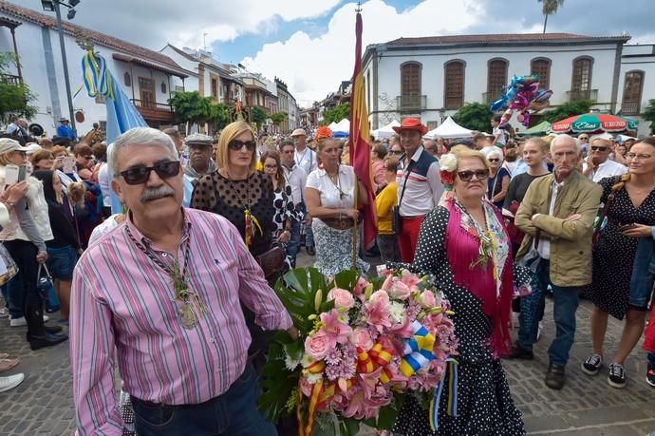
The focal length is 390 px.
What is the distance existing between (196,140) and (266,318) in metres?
3.47

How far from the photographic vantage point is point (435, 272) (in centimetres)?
241

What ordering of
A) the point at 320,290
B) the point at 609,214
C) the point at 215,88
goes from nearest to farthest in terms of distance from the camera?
1. the point at 320,290
2. the point at 609,214
3. the point at 215,88

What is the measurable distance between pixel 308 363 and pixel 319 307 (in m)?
0.26

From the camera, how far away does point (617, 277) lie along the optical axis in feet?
10.9

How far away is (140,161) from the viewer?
1.44m

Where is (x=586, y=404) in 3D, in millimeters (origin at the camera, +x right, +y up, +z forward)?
(2055, -1478, 3068)

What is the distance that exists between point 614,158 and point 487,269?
28.2ft

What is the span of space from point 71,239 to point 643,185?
5806mm

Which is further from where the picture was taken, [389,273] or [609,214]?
[609,214]

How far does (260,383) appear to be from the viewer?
1671mm

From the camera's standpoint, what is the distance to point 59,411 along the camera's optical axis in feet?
10.5

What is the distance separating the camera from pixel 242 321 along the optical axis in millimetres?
1688

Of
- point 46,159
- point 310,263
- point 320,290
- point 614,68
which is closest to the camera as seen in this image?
point 320,290

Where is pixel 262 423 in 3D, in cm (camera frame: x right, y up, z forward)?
(-31, -97, 183)

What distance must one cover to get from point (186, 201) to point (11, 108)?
45.1 ft

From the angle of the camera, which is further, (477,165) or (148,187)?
(477,165)

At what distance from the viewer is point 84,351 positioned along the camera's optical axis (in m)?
1.33

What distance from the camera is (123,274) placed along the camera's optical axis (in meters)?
1.40

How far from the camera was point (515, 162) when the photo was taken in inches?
257

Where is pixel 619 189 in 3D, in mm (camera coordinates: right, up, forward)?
(2446, 239, 3236)

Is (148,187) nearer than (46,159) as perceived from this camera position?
Yes

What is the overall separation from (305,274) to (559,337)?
8.44 ft
